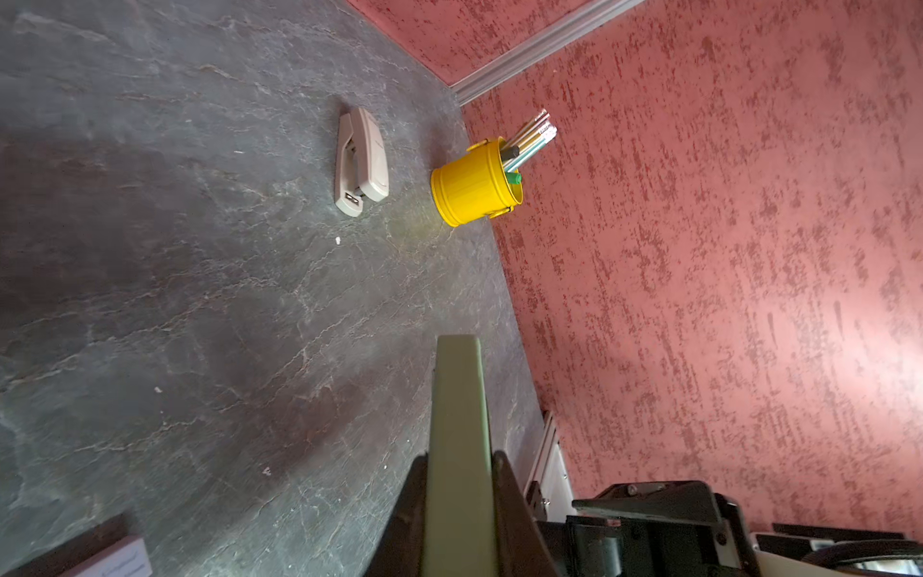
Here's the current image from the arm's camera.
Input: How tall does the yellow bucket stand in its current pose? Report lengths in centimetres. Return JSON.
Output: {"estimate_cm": 10.7}
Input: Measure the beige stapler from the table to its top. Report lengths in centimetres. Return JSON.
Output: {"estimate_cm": 4.5}
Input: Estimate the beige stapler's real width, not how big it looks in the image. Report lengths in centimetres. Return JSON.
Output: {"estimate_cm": 5.2}
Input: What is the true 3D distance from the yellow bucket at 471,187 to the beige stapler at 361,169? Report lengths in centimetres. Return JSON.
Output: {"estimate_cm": 20.2}
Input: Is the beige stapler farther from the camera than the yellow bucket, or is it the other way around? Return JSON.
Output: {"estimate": "yellow bucket"}
